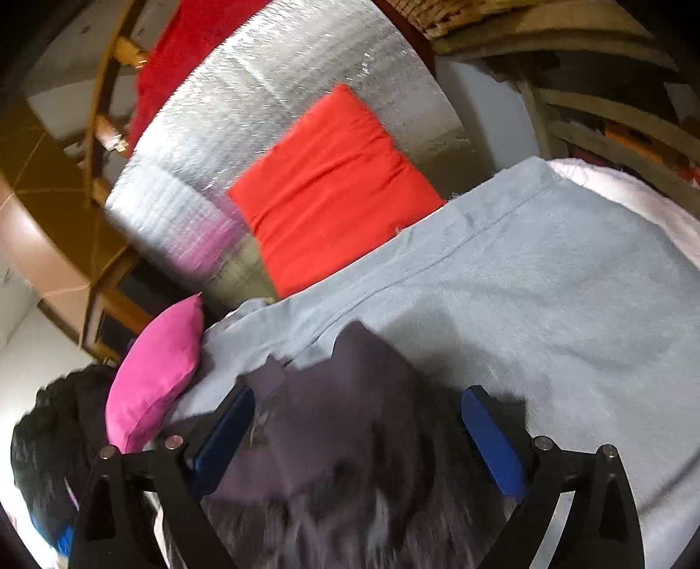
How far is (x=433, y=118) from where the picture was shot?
50.1 centimetres

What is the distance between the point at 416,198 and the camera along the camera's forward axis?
0.436 m

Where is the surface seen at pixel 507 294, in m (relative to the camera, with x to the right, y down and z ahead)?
(0.152, -0.016, 0.239)

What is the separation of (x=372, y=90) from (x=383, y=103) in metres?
0.039

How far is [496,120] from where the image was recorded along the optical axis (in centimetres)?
50.7

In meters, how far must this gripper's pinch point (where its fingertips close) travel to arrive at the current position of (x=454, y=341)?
0.155

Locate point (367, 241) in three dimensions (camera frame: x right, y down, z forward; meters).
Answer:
(0.021, -0.120, 0.459)

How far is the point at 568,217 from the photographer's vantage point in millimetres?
227

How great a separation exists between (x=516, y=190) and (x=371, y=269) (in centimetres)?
24.8

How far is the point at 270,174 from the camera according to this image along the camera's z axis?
0.530m

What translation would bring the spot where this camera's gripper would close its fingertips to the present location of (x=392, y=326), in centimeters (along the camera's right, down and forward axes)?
(4.2, -1.8, 18.6)

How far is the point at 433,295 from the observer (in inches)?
11.89

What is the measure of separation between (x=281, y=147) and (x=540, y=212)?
0.524 meters

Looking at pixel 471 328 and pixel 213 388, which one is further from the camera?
pixel 213 388

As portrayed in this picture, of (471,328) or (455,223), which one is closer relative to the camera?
(471,328)

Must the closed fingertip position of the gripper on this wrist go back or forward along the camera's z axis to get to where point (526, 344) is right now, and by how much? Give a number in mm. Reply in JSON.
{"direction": "forward", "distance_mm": 70}

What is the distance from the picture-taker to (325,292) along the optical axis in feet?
1.433

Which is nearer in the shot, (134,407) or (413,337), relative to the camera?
(413,337)

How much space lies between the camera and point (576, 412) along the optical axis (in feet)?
0.457

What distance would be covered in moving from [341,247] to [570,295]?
0.376 meters

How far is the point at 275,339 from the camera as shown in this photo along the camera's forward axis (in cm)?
43.2

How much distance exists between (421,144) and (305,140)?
281mm

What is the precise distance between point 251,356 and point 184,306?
0.309m

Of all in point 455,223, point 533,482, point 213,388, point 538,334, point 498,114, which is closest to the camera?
point 533,482

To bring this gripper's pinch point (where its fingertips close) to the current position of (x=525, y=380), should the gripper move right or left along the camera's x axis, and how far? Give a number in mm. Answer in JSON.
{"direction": "right", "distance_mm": 137}

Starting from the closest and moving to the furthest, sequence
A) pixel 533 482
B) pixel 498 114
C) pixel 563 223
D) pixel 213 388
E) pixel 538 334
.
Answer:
pixel 533 482 → pixel 538 334 → pixel 563 223 → pixel 213 388 → pixel 498 114

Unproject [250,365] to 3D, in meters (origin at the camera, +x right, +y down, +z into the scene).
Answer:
(-0.173, 0.090, 0.415)
